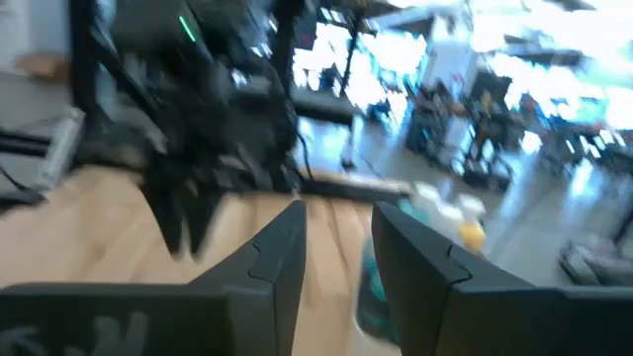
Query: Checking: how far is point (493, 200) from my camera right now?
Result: Somewhere near 377.3 cm.
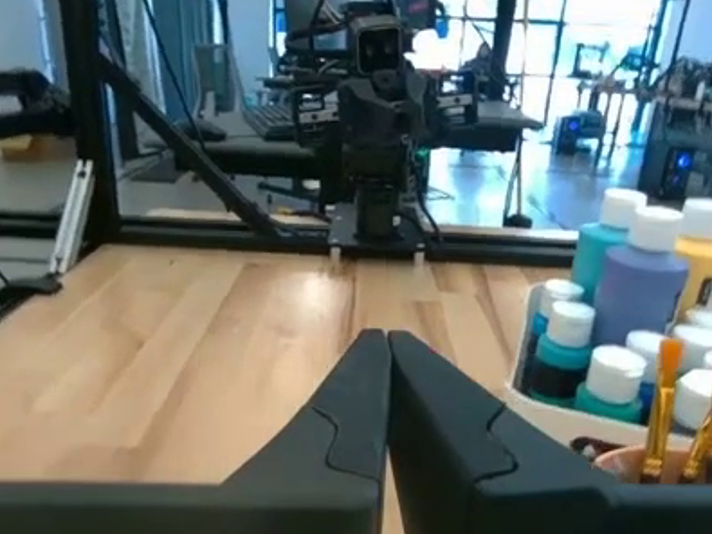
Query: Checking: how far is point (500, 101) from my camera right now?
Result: Somewhere near 145.7 cm.
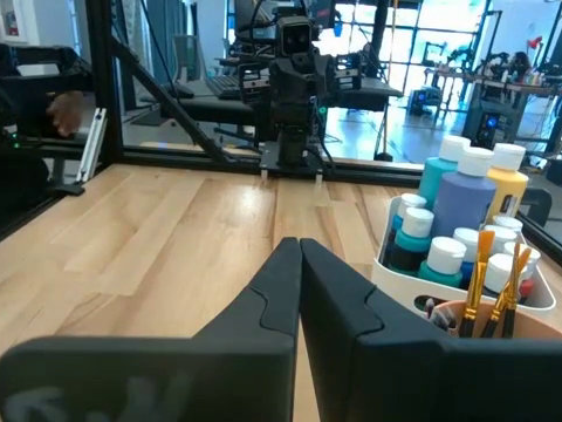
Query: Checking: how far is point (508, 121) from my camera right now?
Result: Somewhere near 436.5 cm.
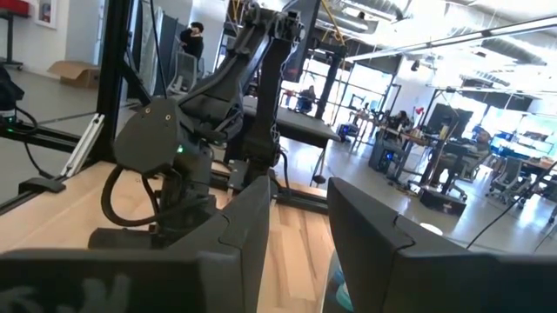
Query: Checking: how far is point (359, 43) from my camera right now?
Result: Somewhere near 495.9 cm.
